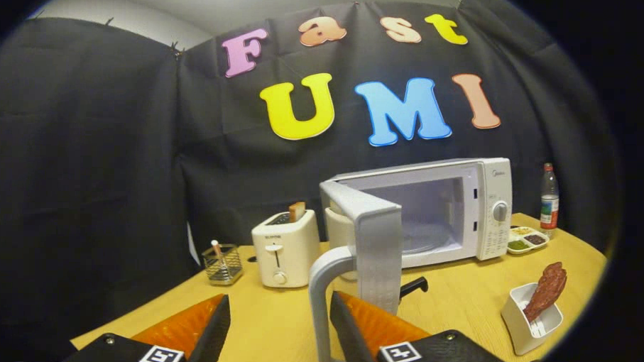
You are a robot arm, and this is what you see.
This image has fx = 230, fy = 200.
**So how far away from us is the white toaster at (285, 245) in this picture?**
45.6cm

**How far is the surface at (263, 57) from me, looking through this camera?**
95.7cm

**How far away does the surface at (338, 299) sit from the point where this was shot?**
12.6cm

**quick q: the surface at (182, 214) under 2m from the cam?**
Yes

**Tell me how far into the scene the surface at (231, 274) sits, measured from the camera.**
52.6cm

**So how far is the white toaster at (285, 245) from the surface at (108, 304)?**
74.3cm

